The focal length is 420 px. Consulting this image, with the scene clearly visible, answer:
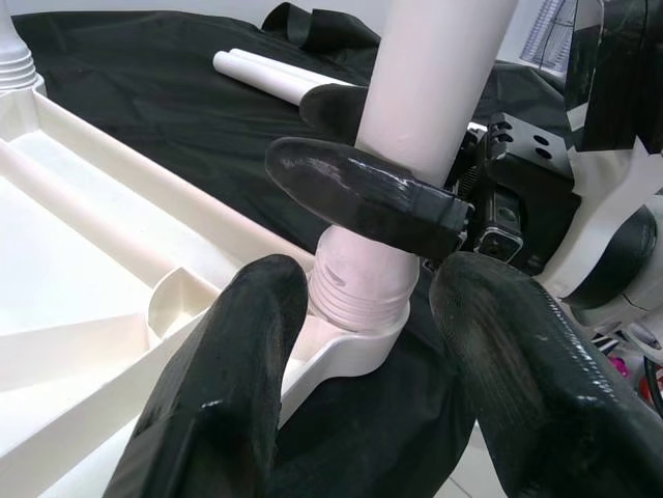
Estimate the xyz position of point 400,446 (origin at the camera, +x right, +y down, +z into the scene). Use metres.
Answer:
(0.032, 0.097, 0.206)

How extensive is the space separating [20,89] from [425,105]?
1.034 feet

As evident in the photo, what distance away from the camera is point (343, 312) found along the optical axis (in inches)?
7.70

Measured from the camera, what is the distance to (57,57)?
46.0cm

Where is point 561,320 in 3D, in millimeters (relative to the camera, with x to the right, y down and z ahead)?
(36, 11, 66)

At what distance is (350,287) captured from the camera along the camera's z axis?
18.9 cm

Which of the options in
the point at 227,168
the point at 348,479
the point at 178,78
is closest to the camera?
the point at 348,479

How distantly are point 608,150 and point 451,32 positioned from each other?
5.8cm

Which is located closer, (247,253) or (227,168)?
(247,253)

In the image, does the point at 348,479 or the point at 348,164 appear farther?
the point at 348,479

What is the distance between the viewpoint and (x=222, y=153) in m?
0.384

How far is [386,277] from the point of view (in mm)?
183

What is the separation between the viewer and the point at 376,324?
0.655 feet

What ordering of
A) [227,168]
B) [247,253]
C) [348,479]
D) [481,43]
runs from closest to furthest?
[481,43] < [348,479] < [247,253] < [227,168]

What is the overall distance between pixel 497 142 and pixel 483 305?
0.088 meters

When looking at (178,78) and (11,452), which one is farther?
(178,78)

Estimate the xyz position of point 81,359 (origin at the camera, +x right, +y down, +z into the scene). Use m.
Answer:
(-0.112, 0.048, 0.183)

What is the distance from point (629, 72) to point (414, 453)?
181 millimetres

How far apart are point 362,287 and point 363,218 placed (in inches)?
2.53

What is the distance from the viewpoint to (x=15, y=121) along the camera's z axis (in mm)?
308

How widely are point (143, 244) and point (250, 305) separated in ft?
0.625

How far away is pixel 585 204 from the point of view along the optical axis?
134 millimetres

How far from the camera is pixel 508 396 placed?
0.216 ft
